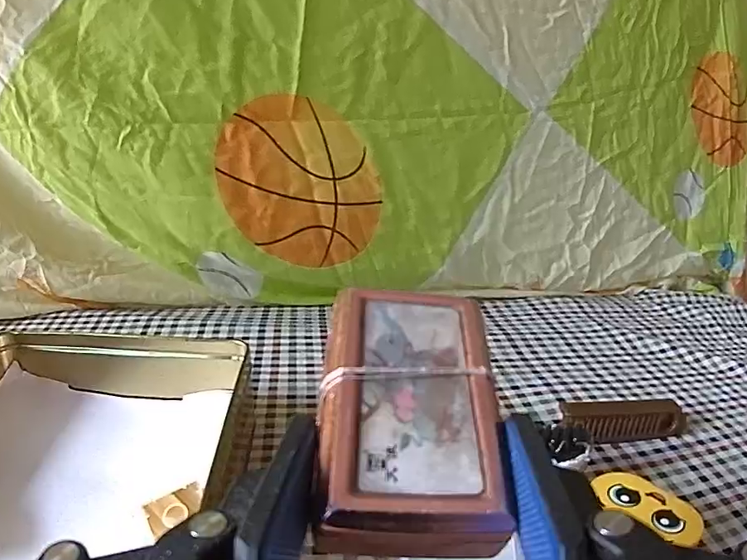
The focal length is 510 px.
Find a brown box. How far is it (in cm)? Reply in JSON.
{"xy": [408, 478], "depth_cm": 10.0}
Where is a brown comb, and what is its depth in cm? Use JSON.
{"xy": [611, 422], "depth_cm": 30.0}
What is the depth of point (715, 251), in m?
0.606
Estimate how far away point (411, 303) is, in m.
0.138
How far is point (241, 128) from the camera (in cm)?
40.1
